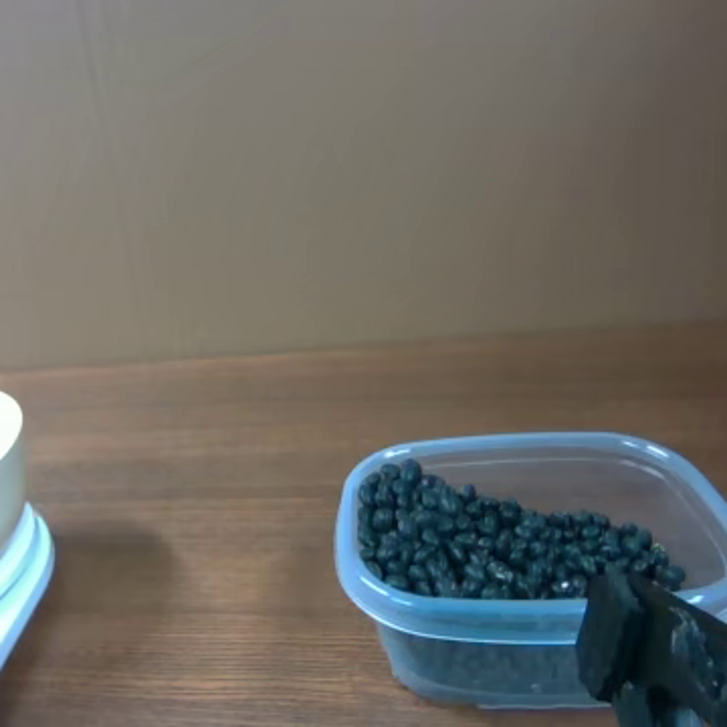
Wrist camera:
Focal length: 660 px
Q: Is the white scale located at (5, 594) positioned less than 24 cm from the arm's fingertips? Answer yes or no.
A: no
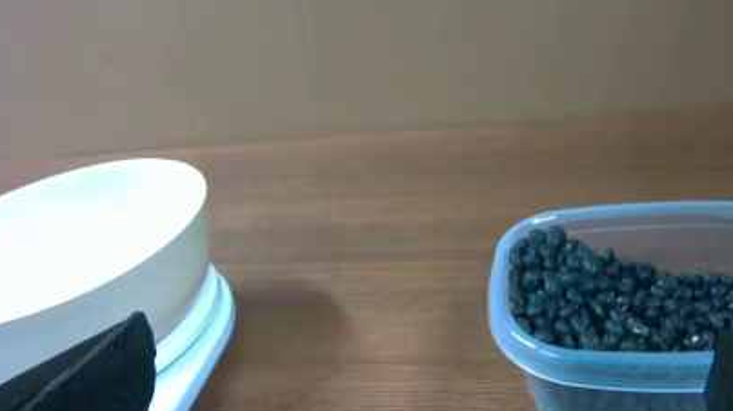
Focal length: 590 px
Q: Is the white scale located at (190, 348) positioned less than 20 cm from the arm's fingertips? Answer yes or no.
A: no
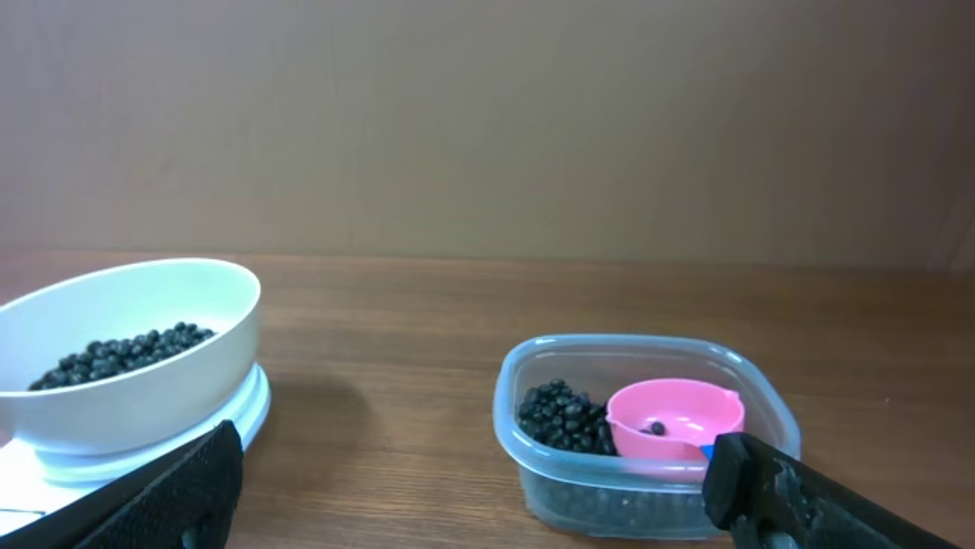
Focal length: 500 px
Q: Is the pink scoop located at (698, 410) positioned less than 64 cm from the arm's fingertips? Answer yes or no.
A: yes
